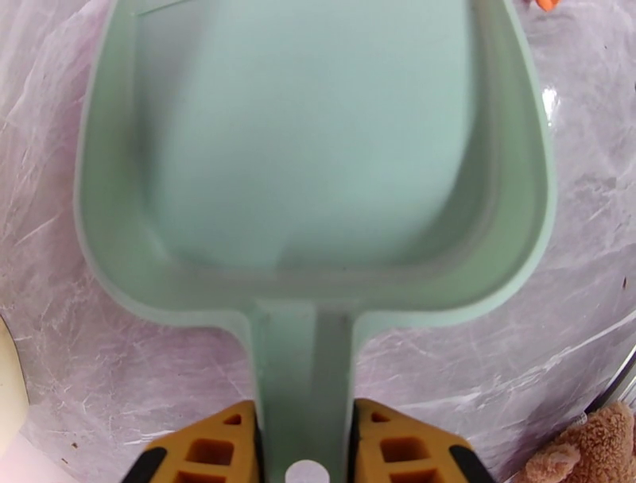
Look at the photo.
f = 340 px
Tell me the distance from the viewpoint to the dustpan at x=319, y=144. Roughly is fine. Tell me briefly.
I'd say 4 inches.

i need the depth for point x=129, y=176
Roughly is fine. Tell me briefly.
4 inches or so.

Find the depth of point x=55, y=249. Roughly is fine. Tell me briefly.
About 6 inches.

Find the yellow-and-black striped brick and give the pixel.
I can't answer that: there isn't a yellow-and-black striped brick in the photo.

